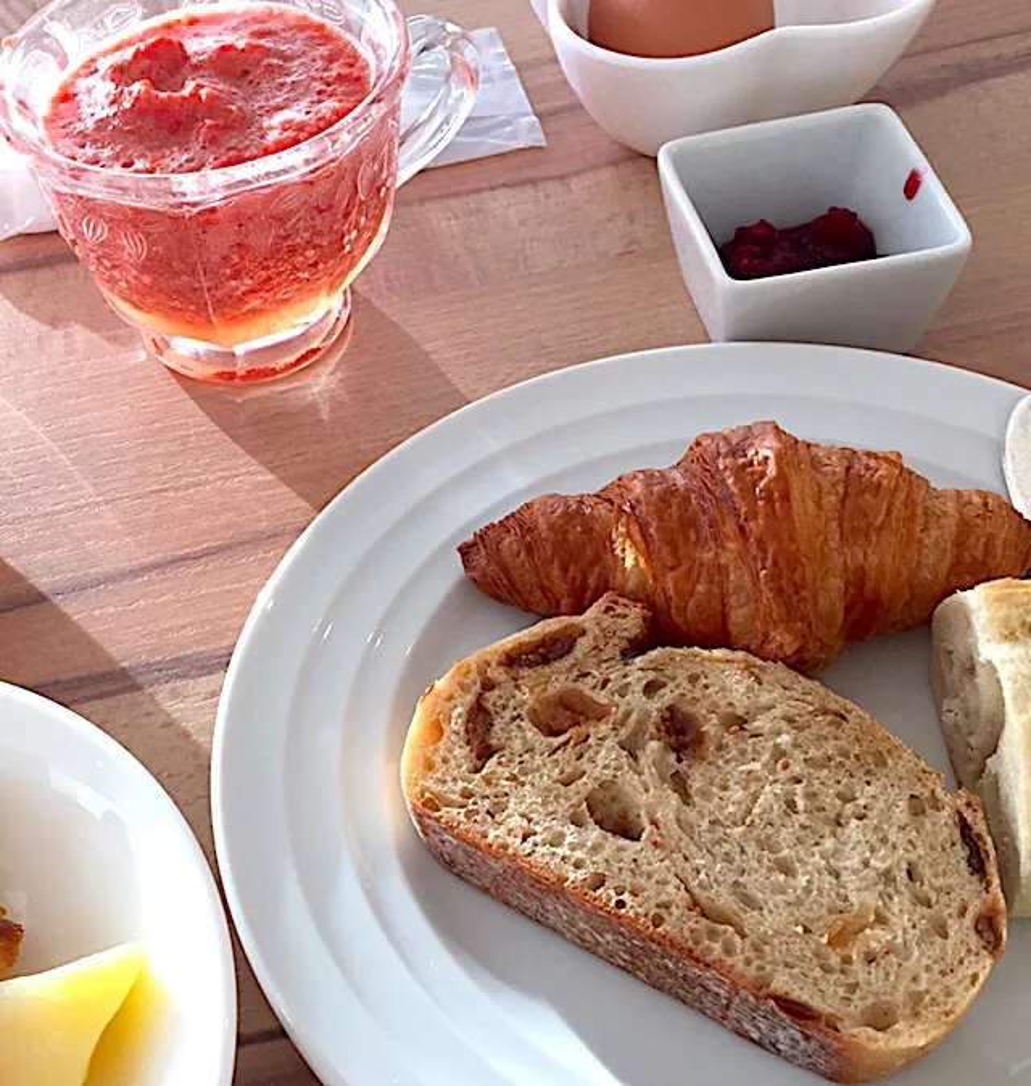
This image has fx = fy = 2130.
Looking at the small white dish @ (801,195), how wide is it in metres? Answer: 0.076
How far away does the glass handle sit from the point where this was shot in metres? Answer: 0.521
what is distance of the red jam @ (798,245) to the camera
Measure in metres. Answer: 0.519
